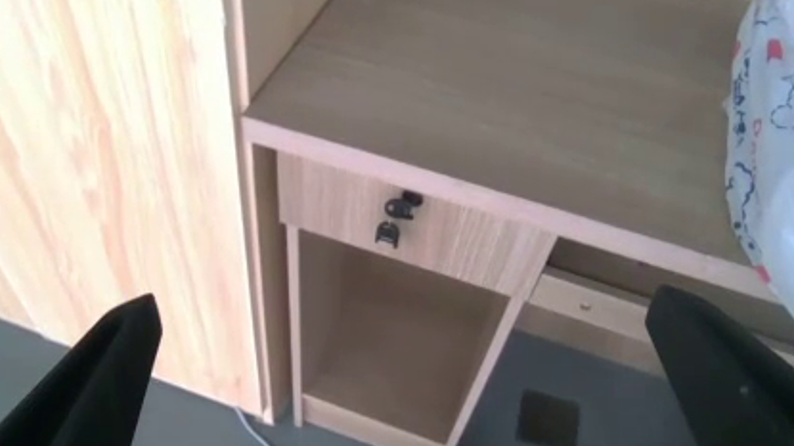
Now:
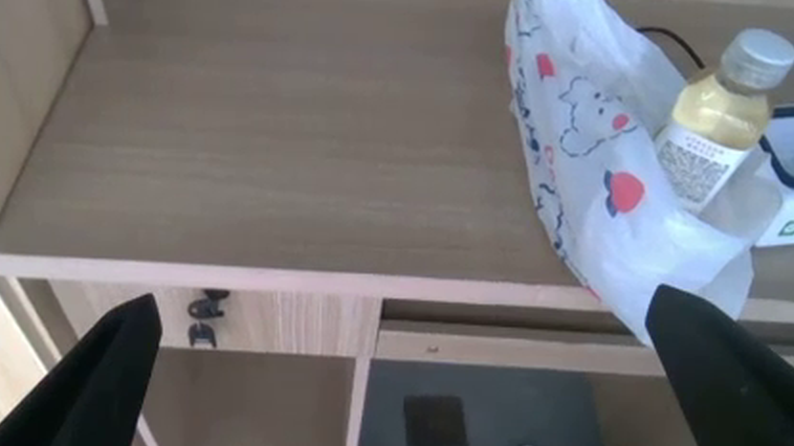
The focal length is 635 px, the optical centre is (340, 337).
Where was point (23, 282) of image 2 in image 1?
[256, 148]
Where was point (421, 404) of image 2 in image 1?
[539, 402]
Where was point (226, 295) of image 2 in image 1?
[420, 203]
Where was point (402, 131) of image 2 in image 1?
[613, 103]
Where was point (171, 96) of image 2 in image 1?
[413, 32]
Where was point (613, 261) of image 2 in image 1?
out of view
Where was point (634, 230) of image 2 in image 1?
out of view
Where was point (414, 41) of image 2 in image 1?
[643, 31]
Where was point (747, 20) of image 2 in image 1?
out of view
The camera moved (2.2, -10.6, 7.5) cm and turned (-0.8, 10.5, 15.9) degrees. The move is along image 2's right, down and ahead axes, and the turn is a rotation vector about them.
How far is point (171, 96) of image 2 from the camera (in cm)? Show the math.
Same point in image 1: (413, 32)
Lens distortion: small
With the camera's turn undone = (413, 32) rotated by (0.8, -10.5, -15.9) degrees = (209, 26)
Disparity in y = 26 - 96 = -70 px
Pixels from centre = 26 - 337 = -311 px
Depth = (focal length * move down - pixels from centre * move ahead) / disparity = (635 * (-10.6) - (-311) * 7.5) / (-70) = (-6731 - (-2332.5)) / (-70) = -4398.5 / (-70) = 62.8 cm
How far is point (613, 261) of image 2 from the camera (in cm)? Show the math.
Same point in image 1: out of view, so can't triangulate
Estimated depth ≈ 42.9 cm
